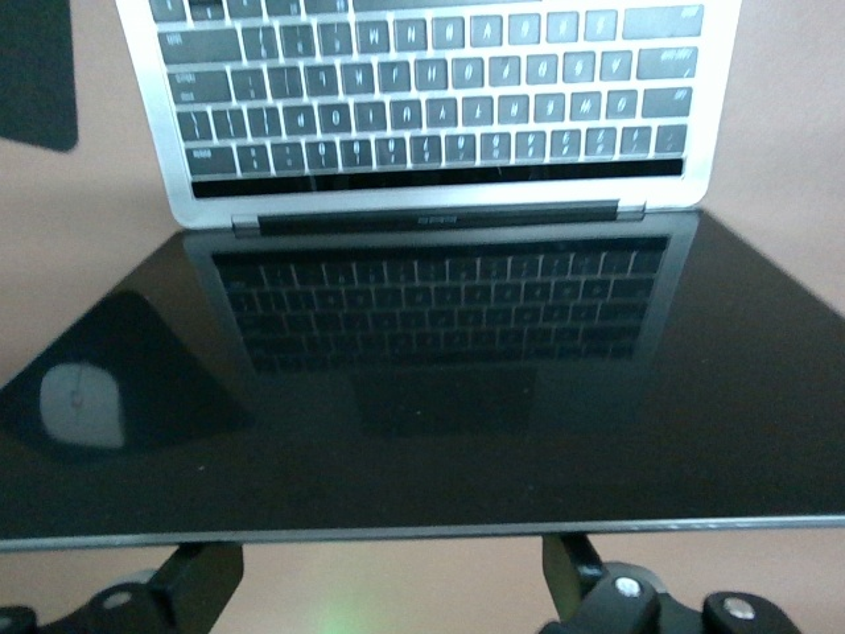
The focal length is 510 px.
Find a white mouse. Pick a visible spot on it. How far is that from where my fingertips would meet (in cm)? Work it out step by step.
Where the fingertips would meet: at (394, 516), depth ~ 16.4 cm
White mouse: at (81, 395), depth ~ 17.2 cm
Ahead = object depth - fingertip depth = 17.2 - 16.4 = 0.8 cm
Right of the fingertips ~ -10.7 cm
Down from the fingertips ~ -3.7 cm
Straight-line distance = sqrt(ahead**2 + right**2 + down**2) = sqrt(0.8**2 + (-10.7)**2 + (-3.7)**2) = 11.3 cm
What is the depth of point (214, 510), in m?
0.130
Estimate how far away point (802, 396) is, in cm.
15.6
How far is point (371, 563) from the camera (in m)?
0.412
